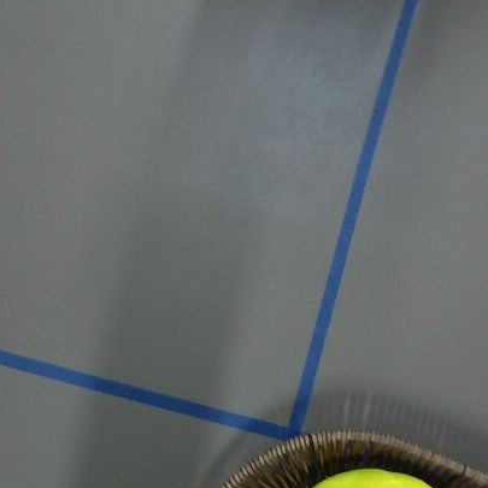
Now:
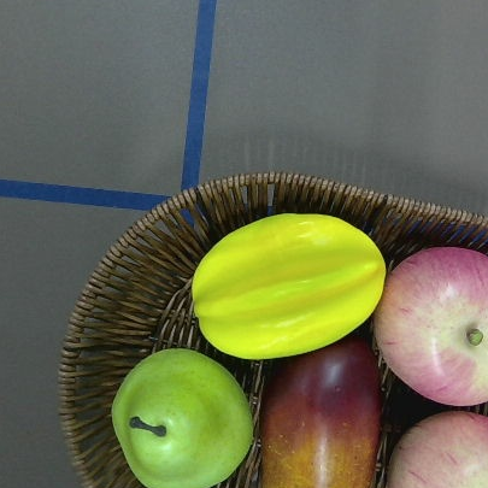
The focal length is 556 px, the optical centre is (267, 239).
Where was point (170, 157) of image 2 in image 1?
[284, 392]
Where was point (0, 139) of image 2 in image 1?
[154, 357]
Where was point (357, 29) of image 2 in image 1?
[449, 310]
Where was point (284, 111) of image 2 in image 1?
[382, 368]
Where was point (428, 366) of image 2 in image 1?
out of view
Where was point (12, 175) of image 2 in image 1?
[158, 387]
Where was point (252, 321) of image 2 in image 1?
out of view
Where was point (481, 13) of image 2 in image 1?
out of view
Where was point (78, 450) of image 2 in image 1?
out of view
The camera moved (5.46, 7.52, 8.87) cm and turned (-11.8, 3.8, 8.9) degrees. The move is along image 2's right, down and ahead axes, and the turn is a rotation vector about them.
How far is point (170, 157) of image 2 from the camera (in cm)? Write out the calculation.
Match in image 1: (284, 392)
Lens distortion: small
Corrected for the turn = (284, 392) rotated by (11.8, -3.8, -8.9) degrees = (261, 273)
Parallax in y = 273 - 157 = 116 px
Pixels from centre = 273 - 239 = 34 px
Depth = (focal length * move down - pixels from centre * move ahead) / parallax = (556 * 7.52 - 34 * 8.87) / 116 = (4181.12 - 301.58) / 116 = 3879.54 / 116 = 33.4 cm
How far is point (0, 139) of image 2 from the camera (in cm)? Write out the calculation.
Match in image 1: (154, 357)
Lens distortion: small
Corrected for the turn = (154, 357) rotated by (11.8, -3.8, -8.9) degrees = (129, 261)
Parallax in x = 129 - 0 = 129 px
Pixels from centre = 129 - 267 = -138 px
Depth = (focal length * move right - pixels from centre * move ahead) / parallax = (556 * 5.46 - (-138) * 8.87) / 129 = (3035.76 - (-1224.06)) / 129 = 4259.82 / 129 = 33.0 cm
